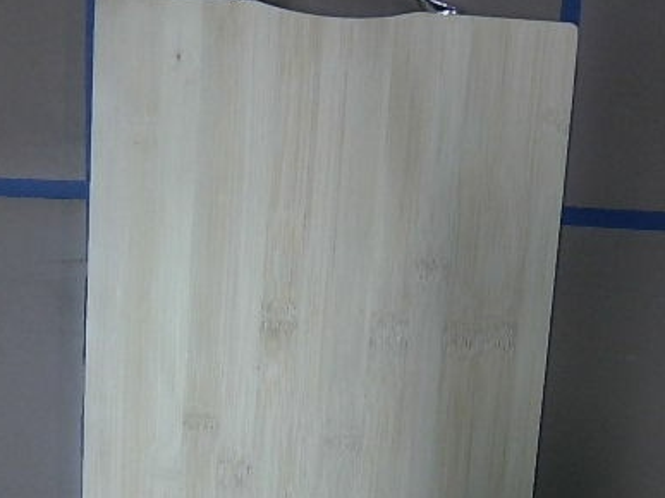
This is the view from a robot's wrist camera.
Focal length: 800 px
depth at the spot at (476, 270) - 0.411 m
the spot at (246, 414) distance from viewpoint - 0.422 m
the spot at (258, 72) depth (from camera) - 0.413 m
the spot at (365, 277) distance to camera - 0.414 m
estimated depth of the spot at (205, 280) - 0.419 m
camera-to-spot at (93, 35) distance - 0.418 m
